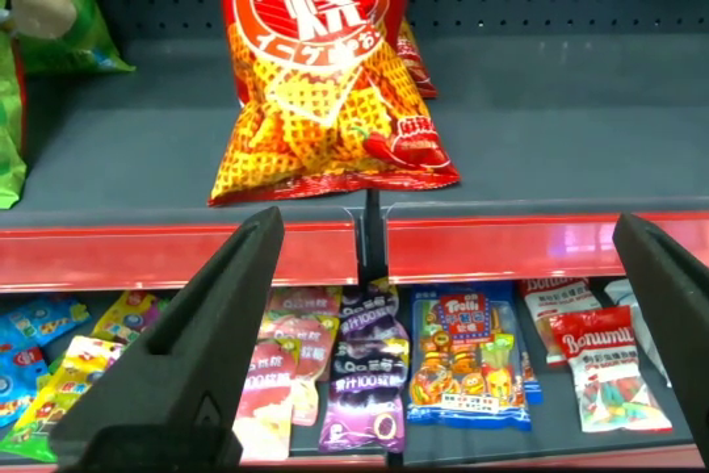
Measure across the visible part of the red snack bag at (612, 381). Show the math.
Real size ≈ 17.1 cm
Edges: (591, 310), (627, 429)
Size in the image = √((627 - 591)² + (429 - 310)²) = 124 px
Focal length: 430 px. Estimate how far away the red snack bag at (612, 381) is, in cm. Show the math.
Depth = focal length · real size / size in the image = 430 · 17.1 / 124 = 59.3 cm
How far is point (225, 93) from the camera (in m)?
0.37
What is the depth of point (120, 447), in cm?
6.1
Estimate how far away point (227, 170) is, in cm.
24.5
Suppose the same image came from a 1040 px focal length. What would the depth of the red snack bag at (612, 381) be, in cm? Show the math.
Depth = focal length · real size / size in the image = 1040 · 17.1 / 124 = 143.4 cm
